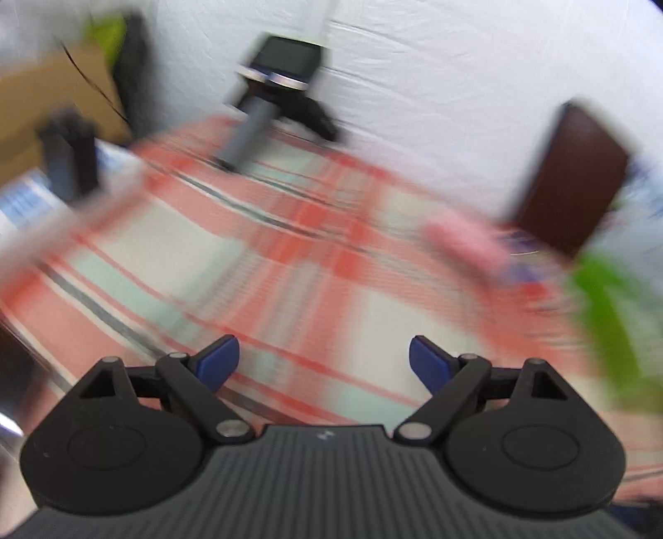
Between the spot at (460, 166) and the spot at (459, 409), the one more in the foreground is the spot at (459, 409).
Between the spot at (549, 248) and the spot at (179, 139), the one that lies farther from the camera is the spot at (549, 248).
Along the camera's viewing axis, the spot at (506, 377) is 0.084m out.
Between the spot at (317, 316) and the spot at (149, 190), the one lying at greater depth is the spot at (149, 190).
The actual distance between the spot at (506, 377) and the spot at (549, 248) is close to 0.473m.
The distance of the spot at (317, 316) from the spot at (459, 409) is about 0.139m.
Going straight from the spot at (149, 190) to the spot at (179, 139) covers 0.118m.
